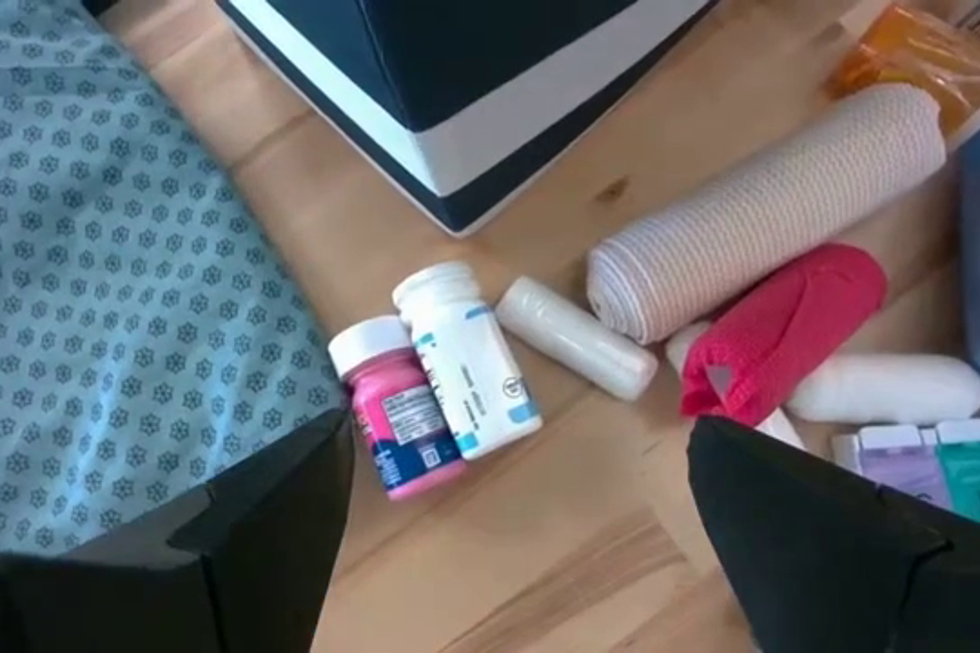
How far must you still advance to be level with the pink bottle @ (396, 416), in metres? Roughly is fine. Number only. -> 0.13
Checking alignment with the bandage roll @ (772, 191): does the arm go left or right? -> right
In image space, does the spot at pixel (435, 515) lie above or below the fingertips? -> below
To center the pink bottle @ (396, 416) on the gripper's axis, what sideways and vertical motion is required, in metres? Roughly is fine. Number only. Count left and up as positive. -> [0.04, -0.07]
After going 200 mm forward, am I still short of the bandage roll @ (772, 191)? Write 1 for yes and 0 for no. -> 0
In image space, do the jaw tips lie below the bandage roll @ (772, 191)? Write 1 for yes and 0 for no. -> 1
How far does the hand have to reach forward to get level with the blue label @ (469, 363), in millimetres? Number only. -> 134
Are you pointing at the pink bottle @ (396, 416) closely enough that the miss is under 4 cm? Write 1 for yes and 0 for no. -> 0
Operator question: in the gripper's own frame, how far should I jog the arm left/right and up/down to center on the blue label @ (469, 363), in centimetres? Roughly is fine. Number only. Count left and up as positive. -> [1, -4]
